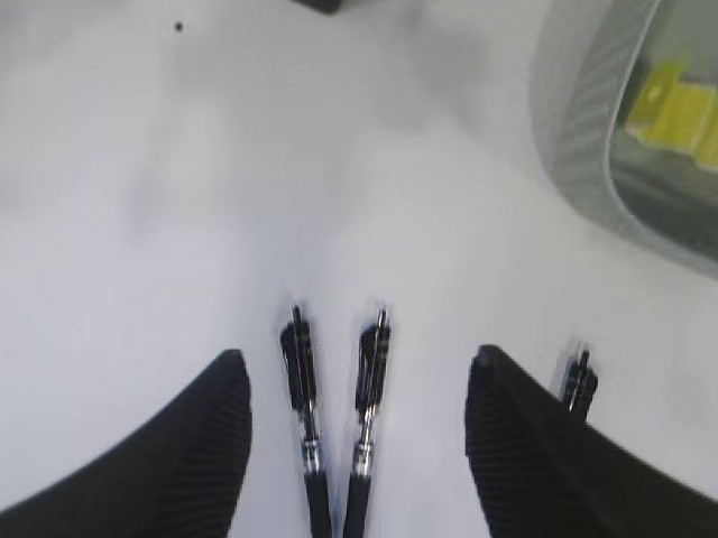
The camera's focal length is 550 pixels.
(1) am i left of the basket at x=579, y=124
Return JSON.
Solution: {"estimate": true}
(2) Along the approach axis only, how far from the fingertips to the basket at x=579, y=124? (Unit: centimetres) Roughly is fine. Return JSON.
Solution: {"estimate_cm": 15}
